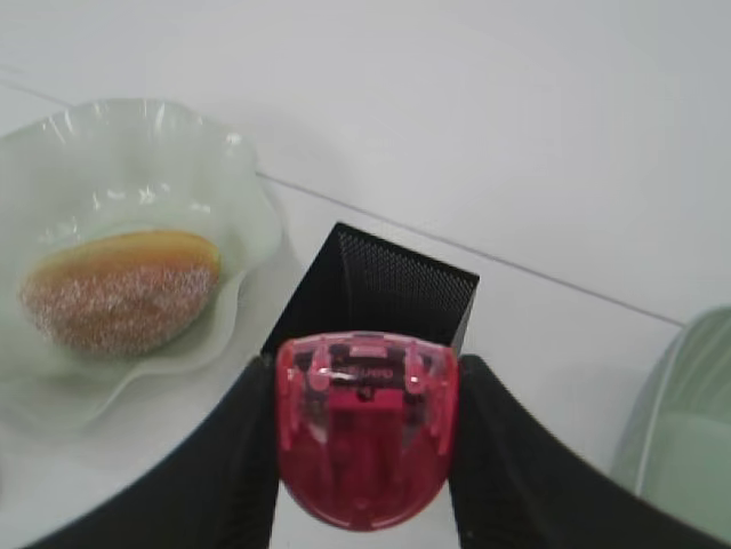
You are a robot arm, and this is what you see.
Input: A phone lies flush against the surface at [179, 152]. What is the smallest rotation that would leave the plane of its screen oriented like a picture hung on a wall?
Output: 38 degrees
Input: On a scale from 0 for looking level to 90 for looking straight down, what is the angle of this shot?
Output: 61 degrees
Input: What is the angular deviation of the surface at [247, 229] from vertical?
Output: 41 degrees
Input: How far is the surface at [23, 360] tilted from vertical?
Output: 40 degrees
